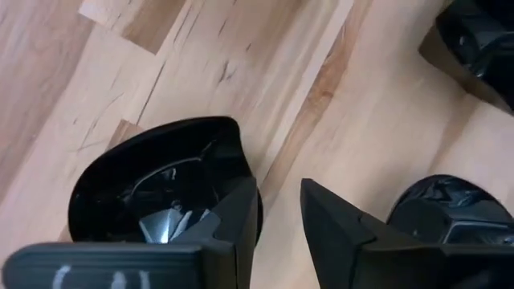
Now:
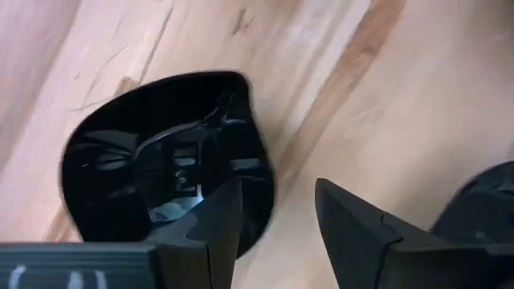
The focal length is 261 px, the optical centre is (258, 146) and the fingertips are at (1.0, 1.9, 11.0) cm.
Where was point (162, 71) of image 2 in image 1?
[158, 114]
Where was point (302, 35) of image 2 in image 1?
[276, 82]
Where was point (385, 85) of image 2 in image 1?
[341, 120]
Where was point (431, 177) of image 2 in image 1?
[378, 191]
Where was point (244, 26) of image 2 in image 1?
[228, 75]
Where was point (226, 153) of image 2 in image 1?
[216, 182]
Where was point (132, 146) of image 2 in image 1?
[134, 180]
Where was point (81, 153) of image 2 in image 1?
[90, 191]
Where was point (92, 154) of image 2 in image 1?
[102, 191]
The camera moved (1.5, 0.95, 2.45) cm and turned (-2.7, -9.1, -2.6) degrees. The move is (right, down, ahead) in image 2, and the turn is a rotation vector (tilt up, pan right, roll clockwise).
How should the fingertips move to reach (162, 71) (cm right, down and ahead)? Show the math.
Match in image 1: (158, 114)
Lens distortion: small
With the camera's turn undone = (158, 114) rotated by (2.7, 9.1, 2.6) degrees = (204, 100)
Shift in x = 204 - 162 = 42 px
Pixels from centre = 204 - 258 = -54 px
Depth = (focal length · move right - pixels from centre · move ahead) / shift = (261 · 1.5 - (-54) · 2.45) / 42 = (391.5 - (-132.3)) / 42 = 523.8 / 42 = 12.5 cm
Right of the camera = (x - centre x) · depth / focal length = (162 - 258) · 12.5 / 261 = -4.6 cm
Down from the camera = (y - centre y) · depth / focal length = (71 - 146) · 12.5 / 261 = -3.6 cm
From the fingertips = (right, down, depth) - fingertips = (-4.6, -3.6, 12.5) - (1.0, 1.9, 11.0) = (-5.6, -5.5, 1.5) cm
Between the fingers? no
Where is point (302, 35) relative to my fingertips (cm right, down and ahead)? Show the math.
Match in image 1: (276, 82)
Lens distortion: small
With the camera's turn undone = (276, 82) rotated by (2.7, 9.1, 2.6) degrees = (322, 69)
Shift in y = 69 - 35 = 34 px
Pixels from centre = 69 - 146 = -77 px
Depth = (focal length · move down - pixels from centre · move ahead) / shift = (261 · 0.95 - (-77) · 2.45) / 34 = (247.95 - (-188.65)) / 34 = 436.6 / 34 = 12.8 cm
Right of the camera = (x - centre x) · depth / focal length = (302 - 258) · 12.8 / 261 = 2.2 cm
Down from the camera = (y - centre y) · depth / focal length = (35 - 146) · 12.8 / 261 = -5.4 cm
From the fingertips = (right, down, depth) - fingertips = (2.2, -5.4, 12.8) - (1.0, 1.9, 11.0) = (1.2, -7.3, 1.8) cm
Between the fingers? no
